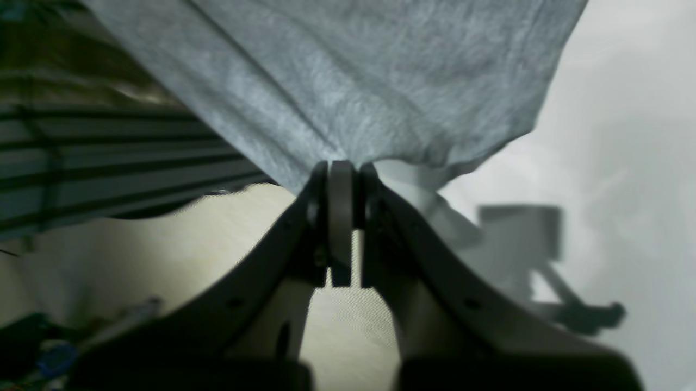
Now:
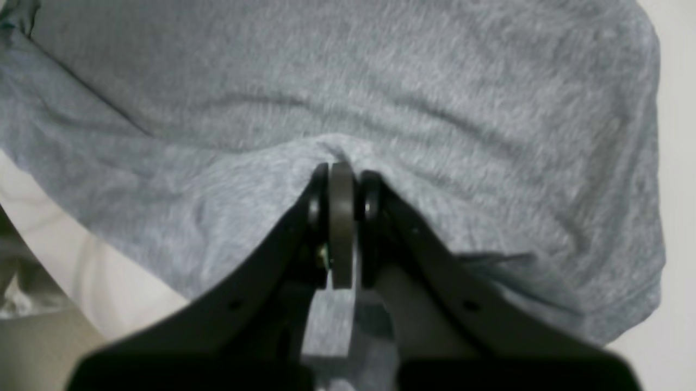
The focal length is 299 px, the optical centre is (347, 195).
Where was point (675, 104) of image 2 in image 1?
out of view
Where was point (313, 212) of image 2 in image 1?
on the gripper
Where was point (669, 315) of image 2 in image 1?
out of view
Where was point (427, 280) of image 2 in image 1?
on the gripper
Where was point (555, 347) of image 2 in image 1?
on the gripper
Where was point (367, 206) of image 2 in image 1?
on the gripper
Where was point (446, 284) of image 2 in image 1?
on the gripper
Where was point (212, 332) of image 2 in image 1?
on the gripper
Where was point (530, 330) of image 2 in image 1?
on the gripper
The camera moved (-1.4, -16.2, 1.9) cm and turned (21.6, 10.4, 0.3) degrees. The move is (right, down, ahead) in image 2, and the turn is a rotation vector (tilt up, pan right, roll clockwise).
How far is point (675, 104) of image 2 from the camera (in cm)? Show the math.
Match in image 1: out of view, so can't triangulate
Depth ≈ 18.6 cm
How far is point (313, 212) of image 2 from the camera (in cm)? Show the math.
Match in image 1: it moves with the camera, so can't triangulate
Depth ≈ 9.0 cm
